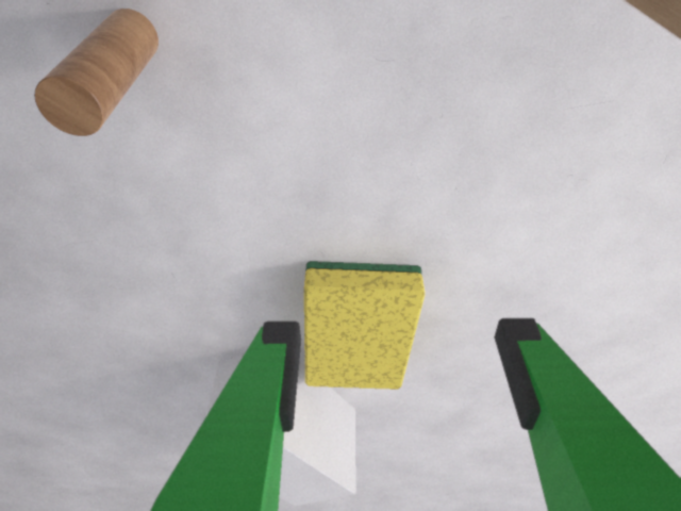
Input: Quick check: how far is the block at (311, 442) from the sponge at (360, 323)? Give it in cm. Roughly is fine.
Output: 11 centimeters
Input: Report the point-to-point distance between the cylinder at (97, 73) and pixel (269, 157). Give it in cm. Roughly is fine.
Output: 10 centimeters
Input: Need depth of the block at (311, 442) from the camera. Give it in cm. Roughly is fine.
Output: 35 centimeters
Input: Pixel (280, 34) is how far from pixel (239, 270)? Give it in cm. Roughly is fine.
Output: 15 centimeters
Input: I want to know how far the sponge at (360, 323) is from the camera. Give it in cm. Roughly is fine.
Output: 30 centimeters
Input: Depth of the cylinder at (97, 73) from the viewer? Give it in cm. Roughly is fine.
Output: 16 centimeters
